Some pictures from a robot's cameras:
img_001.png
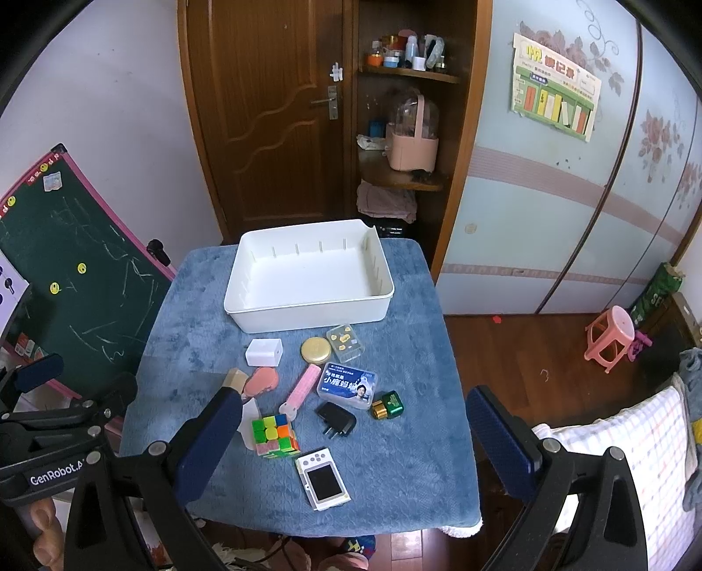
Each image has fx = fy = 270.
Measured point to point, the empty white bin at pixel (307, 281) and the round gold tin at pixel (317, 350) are 186 mm apart.
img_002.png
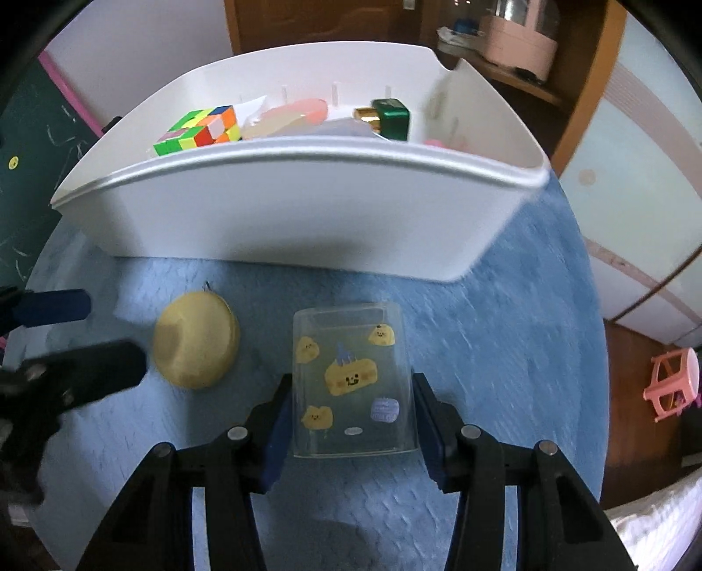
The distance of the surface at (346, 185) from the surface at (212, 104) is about 311 mm.
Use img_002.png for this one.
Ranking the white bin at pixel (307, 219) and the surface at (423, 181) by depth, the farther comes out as the white bin at pixel (307, 219).
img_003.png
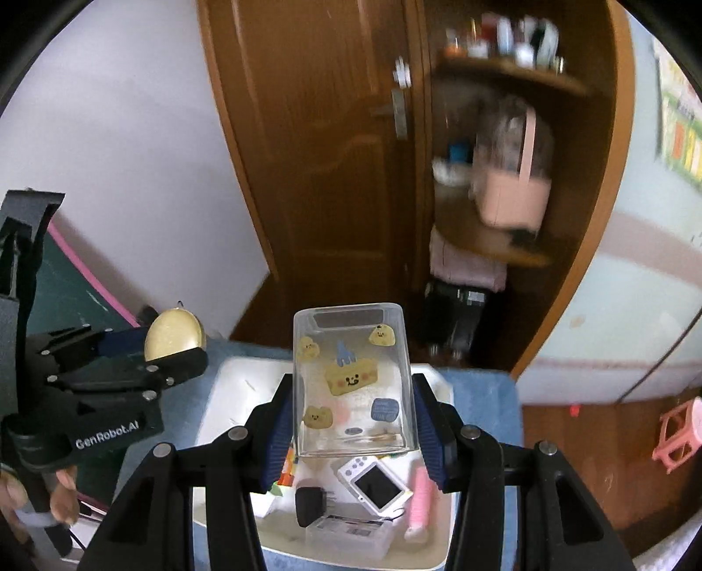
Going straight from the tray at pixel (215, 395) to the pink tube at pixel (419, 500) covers 296 mm.
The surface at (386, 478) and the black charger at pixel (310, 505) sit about 103 mm from each other.
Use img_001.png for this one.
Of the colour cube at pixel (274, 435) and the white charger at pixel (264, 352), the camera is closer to the colour cube.
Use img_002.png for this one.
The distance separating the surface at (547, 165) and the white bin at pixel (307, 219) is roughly 99 mm.
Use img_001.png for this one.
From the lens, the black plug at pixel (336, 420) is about 389 mm away.
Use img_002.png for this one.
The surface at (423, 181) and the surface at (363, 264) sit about 63 mm from each other.
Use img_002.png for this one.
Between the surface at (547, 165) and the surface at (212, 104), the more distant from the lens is the surface at (212, 104).
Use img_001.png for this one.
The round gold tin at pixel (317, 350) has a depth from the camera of 475 mm.
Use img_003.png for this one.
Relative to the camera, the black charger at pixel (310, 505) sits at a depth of 268 mm.
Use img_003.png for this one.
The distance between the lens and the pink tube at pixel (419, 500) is 259 mm.
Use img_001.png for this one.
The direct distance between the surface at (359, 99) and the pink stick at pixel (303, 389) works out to 1296 mm.
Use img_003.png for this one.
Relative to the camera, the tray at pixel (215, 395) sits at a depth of 321 mm.
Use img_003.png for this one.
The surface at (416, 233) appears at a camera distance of 1163 mm.
